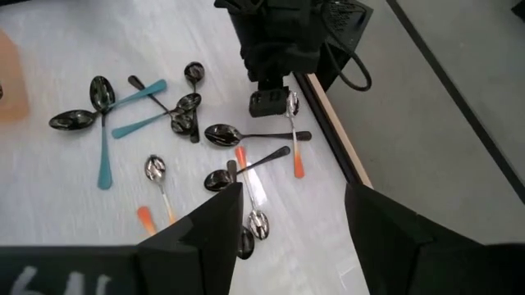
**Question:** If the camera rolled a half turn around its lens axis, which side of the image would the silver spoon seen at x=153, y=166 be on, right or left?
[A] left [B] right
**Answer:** [B] right

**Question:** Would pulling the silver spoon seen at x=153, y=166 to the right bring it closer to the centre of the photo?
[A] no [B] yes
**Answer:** [B] yes

